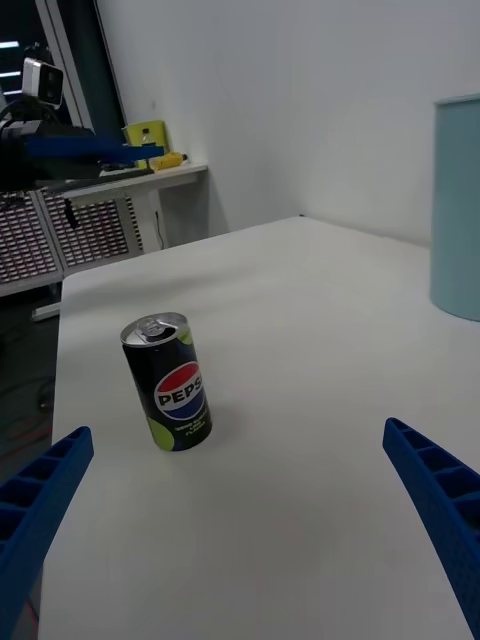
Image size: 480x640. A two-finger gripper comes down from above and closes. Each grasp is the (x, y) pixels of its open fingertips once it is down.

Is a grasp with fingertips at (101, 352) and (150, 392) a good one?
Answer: No

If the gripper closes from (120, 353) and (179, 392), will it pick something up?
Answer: Yes

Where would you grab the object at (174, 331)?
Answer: [[117, 375], [207, 349]]

